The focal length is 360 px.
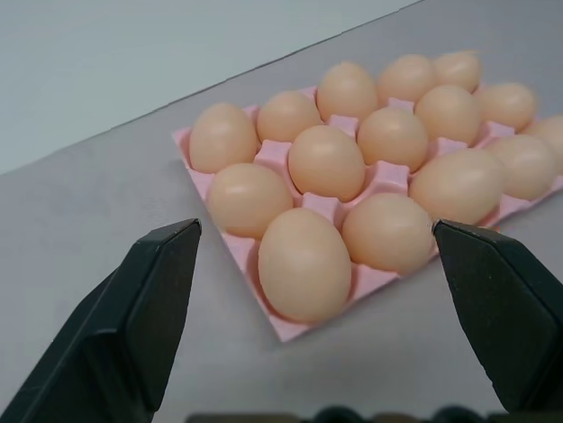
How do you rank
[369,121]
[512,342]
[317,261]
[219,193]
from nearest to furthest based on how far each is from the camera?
[512,342]
[317,261]
[219,193]
[369,121]

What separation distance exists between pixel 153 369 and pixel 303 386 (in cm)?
9.9

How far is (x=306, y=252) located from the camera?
137 mm

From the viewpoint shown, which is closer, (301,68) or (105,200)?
(105,200)

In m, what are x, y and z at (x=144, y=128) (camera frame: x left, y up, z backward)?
(0.096, 0.059, -0.250)

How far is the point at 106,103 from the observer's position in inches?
10.54

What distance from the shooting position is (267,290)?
0.466 feet

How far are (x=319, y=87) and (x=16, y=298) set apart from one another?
0.669ft

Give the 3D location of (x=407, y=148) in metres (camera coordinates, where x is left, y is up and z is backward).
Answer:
(-0.068, 0.034, -0.189)

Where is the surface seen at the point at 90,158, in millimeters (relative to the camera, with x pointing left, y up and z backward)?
(124, 35, -229)

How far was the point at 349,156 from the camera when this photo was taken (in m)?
0.181

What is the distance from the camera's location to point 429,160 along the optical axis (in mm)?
198

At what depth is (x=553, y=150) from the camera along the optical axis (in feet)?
0.631

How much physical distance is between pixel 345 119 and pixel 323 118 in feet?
0.070

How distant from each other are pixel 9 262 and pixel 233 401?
13.5 cm

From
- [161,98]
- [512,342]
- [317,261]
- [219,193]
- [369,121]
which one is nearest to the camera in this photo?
[512,342]

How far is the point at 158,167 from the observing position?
22.6 cm

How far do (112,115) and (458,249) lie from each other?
25.1 centimetres

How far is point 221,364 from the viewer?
0.154m

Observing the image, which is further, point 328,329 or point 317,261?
point 328,329

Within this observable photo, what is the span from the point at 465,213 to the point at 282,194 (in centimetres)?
8.7

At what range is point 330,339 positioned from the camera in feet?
0.537
